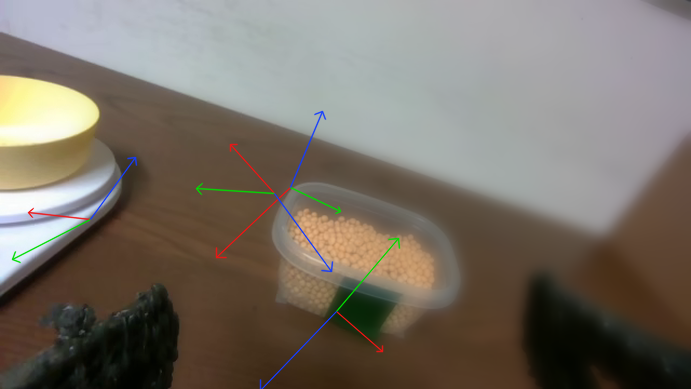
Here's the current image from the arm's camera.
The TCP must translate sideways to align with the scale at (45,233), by 9 in left.
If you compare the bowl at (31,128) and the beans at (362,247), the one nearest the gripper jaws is the beans.
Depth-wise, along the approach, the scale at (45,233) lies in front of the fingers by 6 in.
